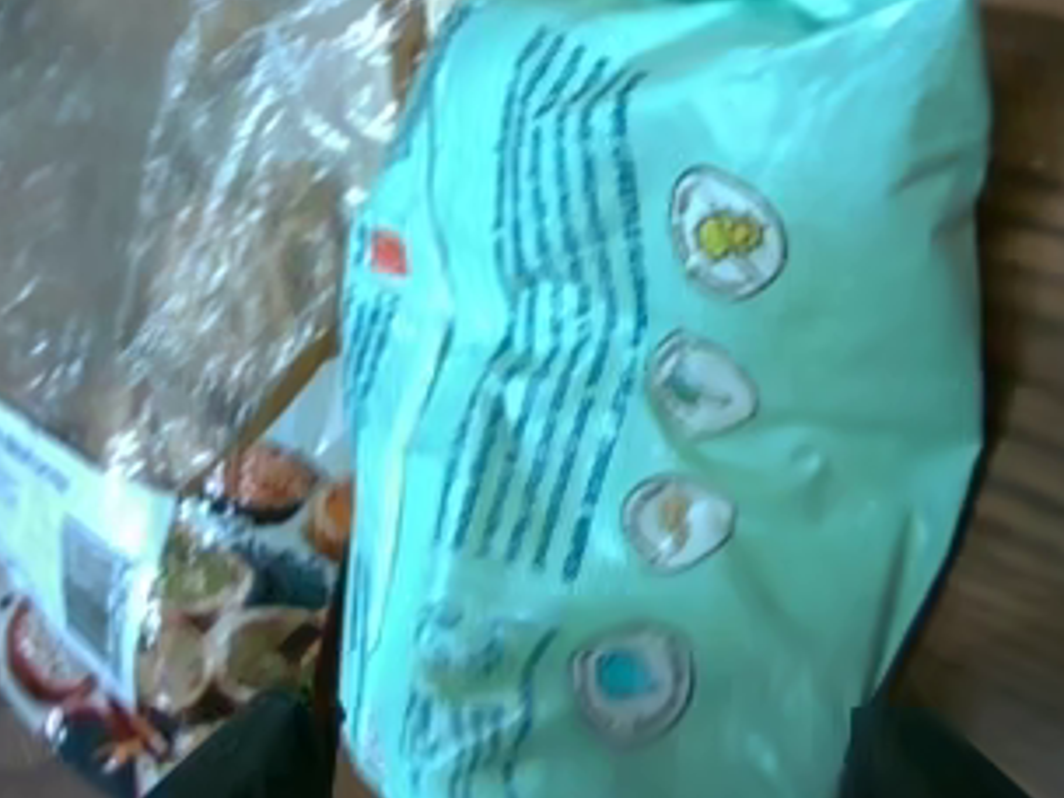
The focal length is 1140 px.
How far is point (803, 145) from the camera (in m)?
0.092
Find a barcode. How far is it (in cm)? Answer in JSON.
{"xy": [89, 558], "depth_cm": 16.7}
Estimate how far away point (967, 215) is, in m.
0.101
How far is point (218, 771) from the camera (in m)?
0.073
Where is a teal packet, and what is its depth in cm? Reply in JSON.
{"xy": [666, 278], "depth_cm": 10.3}
